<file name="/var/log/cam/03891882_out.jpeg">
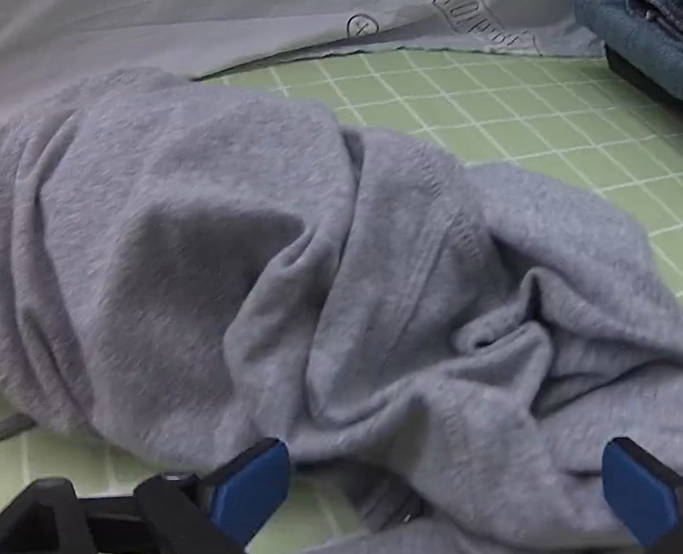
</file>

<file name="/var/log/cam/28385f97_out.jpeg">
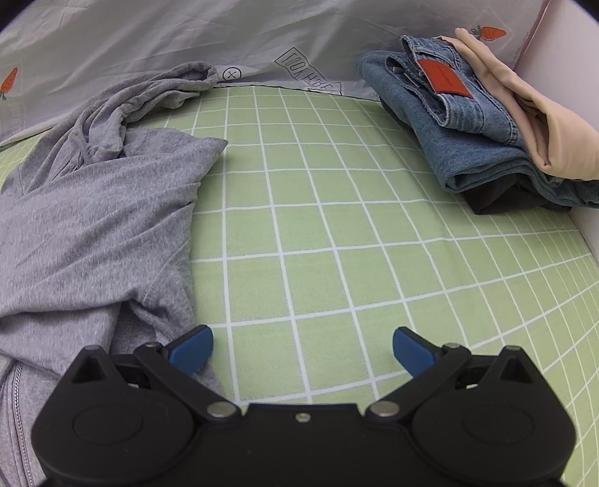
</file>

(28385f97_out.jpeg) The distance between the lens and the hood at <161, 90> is 25.9 cm.
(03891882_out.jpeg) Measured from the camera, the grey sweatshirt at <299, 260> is 17.1 cm away.
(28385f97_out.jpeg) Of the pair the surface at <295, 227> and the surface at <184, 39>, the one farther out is the surface at <184, 39>.
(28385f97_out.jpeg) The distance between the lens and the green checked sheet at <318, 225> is 21.1 cm.
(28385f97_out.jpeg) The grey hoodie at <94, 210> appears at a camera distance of 15.3 cm.
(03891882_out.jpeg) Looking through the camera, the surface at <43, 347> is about 19.0 cm away.
